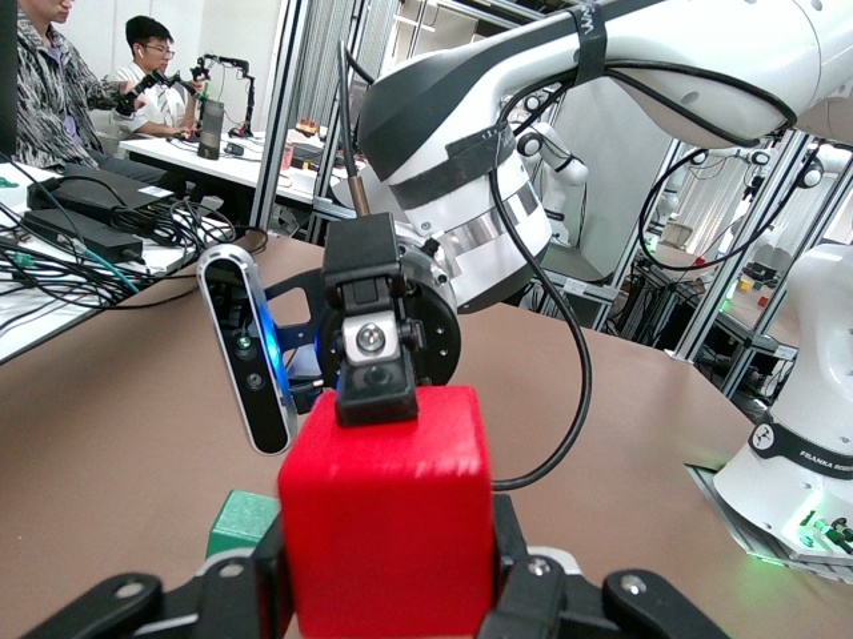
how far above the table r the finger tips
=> 27.2 centimeters
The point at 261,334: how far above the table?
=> 26.6 centimeters
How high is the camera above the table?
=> 38.8 centimeters
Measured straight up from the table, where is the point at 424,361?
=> 25.4 centimeters
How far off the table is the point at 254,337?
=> 26.4 centimeters
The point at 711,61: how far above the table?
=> 49.3 centimeters
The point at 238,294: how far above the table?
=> 28.4 centimeters
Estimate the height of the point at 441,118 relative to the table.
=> 39.6 centimeters
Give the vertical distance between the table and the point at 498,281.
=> 29.1 centimeters
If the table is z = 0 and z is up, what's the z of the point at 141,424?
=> 0.0 centimeters
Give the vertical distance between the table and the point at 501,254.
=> 31.3 centimeters
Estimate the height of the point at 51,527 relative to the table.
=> 0.0 centimeters
